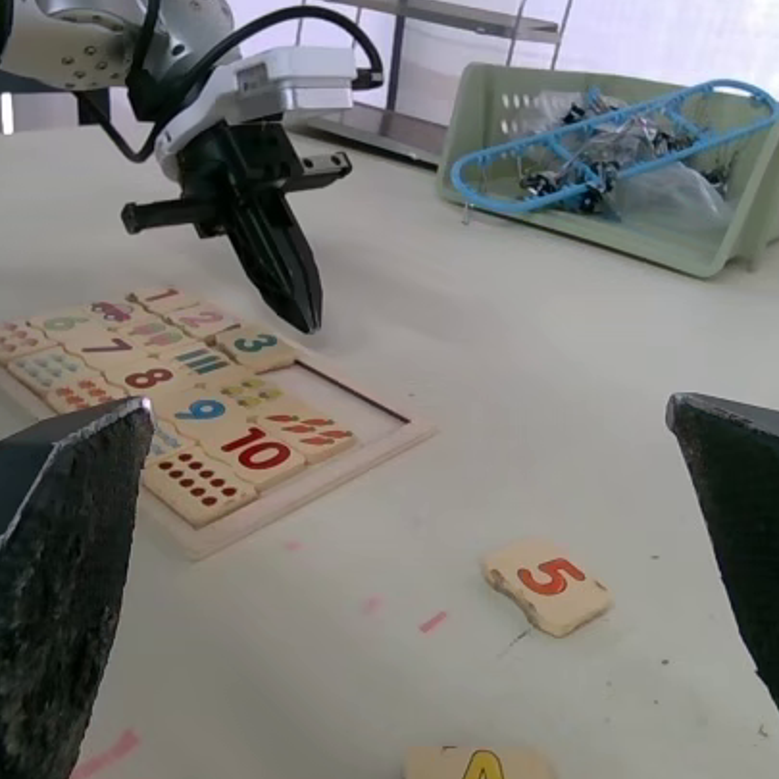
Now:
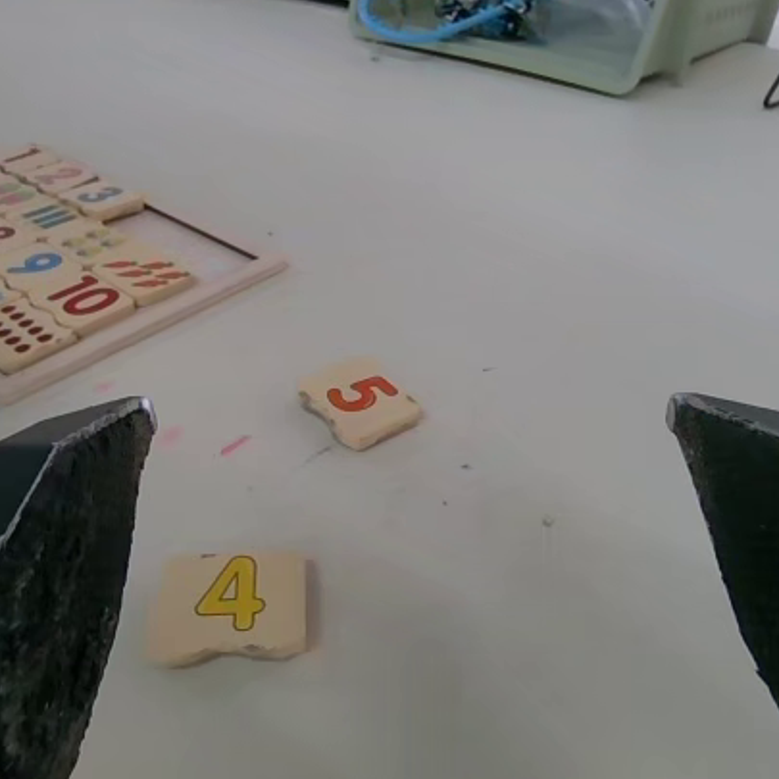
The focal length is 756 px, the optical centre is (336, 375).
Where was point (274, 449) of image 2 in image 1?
[475, 629]
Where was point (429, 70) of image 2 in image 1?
[519, 237]
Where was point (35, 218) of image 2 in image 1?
[188, 362]
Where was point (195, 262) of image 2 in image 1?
[351, 421]
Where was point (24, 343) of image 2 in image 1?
[209, 495]
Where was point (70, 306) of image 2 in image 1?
[245, 459]
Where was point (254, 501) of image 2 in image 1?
[472, 686]
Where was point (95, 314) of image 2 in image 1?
[271, 469]
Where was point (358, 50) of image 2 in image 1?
[449, 213]
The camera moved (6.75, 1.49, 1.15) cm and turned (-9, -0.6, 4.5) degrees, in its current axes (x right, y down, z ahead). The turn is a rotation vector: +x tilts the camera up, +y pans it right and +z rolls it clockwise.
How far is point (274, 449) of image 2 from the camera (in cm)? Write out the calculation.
Match in image 1: (475, 629)
Lens distortion: small
With the camera's turn undone = (475, 629) rotated by (9, 0.6, -4.5) degrees = (492, 492)
Disparity in x = 492 − 274 = 218 px
Pixels from centre = 492 − 336 = 156 px
Depth = (focal length × move right − pixels from centre × move ahead) ÷ disparity = (756 × 6.75 − 156 × 1.15) ÷ 218 = (5103 − 179.4) ÷ 218 = 4923.6 ÷ 218 = 22.6 cm
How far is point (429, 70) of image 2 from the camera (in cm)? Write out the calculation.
Match in image 1: (519, 237)
Lens distortion: small
With the camera's turn undone = (519, 237) rotated by (9, 0.6, -4.5) degrees = (519, 94)
Disparity in x = 519 − 429 = 90 px
Pixels from centre = 519 − 336 = 183 px
Depth = (focal length × move right − pixels from centre × move ahead) ÷ disparity = (756 × 6.75 − 183 × 1.15) ÷ 90 = (5103 − 210.45) ÷ 90 = 4892.55 ÷ 90 = 54.4 cm
